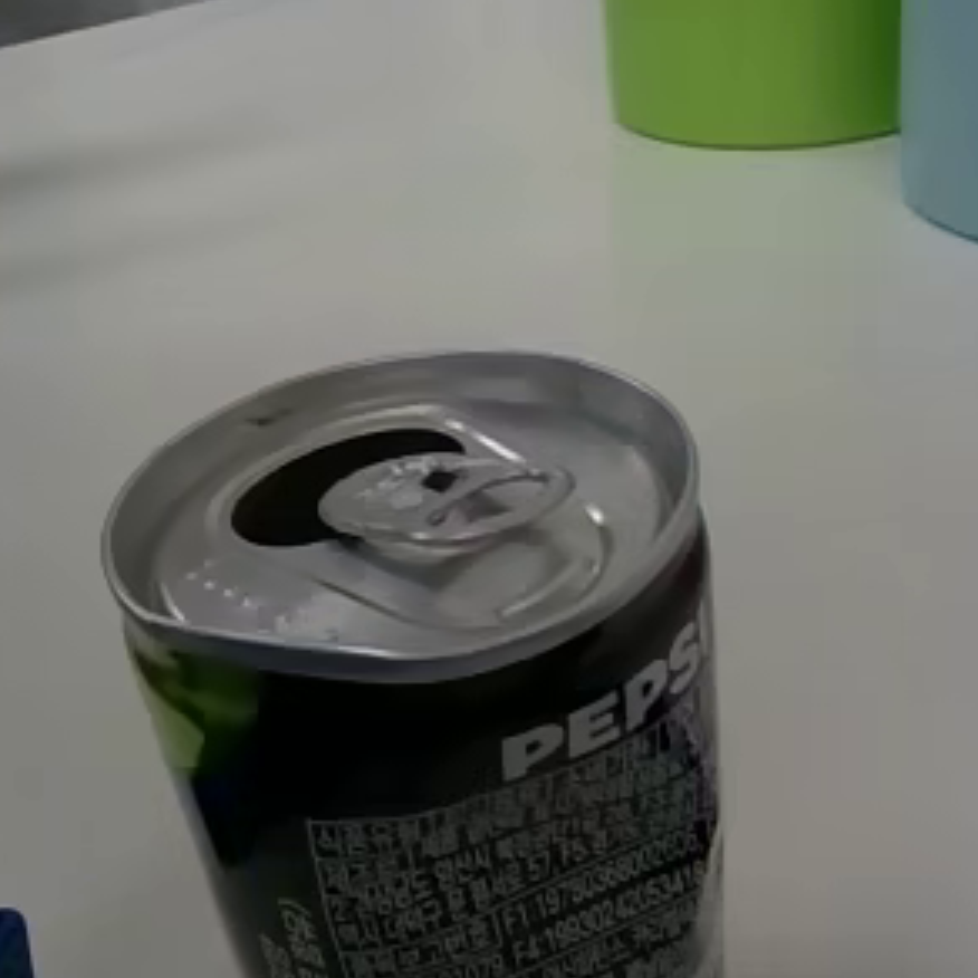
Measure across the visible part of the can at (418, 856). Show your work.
Actual size ≈ 4.7 cm
Edges: (214, 883), (719, 817)
Size in the image = √((719 - 214)² + (883 - 817)²) = 509 px
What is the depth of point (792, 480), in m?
0.306
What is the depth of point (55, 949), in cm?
21.1
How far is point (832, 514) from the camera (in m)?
0.293
